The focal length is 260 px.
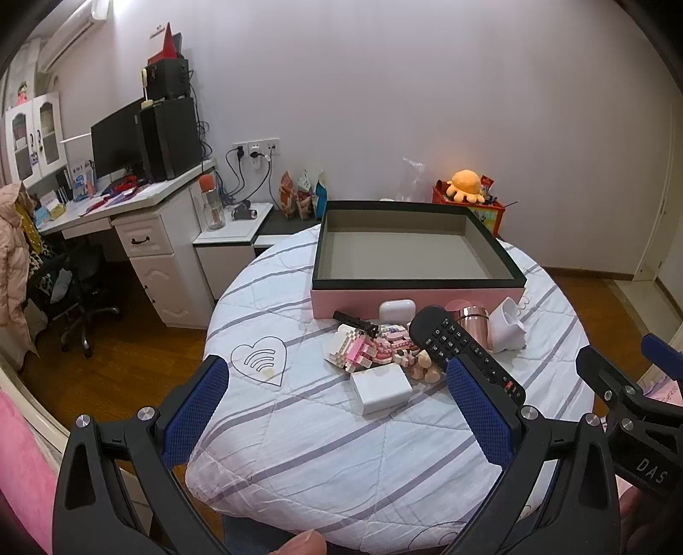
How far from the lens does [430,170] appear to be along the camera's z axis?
3.849 ft

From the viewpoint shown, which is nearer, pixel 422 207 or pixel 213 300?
pixel 422 207

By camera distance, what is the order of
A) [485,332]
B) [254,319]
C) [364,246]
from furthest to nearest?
[364,246] → [254,319] → [485,332]

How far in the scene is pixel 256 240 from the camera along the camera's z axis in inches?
43.71

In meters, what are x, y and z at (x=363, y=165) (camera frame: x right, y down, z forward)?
(0.137, -0.566, 1.193)

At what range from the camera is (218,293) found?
126.8 centimetres

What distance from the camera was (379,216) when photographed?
481 mm

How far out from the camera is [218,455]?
186 millimetres

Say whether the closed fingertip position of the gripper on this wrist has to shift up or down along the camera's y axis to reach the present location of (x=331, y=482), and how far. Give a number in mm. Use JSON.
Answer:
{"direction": "down", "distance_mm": 131}

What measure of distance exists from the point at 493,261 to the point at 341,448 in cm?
34.9

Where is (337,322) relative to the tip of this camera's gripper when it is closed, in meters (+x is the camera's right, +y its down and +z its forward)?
(0.002, 0.016, 0.187)

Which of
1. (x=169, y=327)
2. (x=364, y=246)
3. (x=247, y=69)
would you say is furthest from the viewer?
(x=169, y=327)

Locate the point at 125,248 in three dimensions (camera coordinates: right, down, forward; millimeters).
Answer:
(-936, -147, 895)

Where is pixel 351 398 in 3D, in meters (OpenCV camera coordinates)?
(0.016, 0.113, 0.237)

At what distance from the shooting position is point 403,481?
16.7cm

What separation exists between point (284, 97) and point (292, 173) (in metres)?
0.397

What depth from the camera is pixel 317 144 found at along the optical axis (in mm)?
1146

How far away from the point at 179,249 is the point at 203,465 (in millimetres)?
1001

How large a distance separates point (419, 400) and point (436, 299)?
0.123 metres

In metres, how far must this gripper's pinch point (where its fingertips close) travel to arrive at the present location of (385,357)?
0.135

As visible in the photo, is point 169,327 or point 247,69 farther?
point 169,327

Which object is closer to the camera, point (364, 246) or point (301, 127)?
point (364, 246)

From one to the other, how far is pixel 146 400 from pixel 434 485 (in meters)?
1.283

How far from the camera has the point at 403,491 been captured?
0.522 ft

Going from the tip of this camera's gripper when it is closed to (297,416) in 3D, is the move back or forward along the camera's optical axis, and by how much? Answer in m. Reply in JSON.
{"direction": "forward", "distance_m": 0.091}

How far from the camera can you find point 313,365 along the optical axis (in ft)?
0.876

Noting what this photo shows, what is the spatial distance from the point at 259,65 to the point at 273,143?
16.71 inches
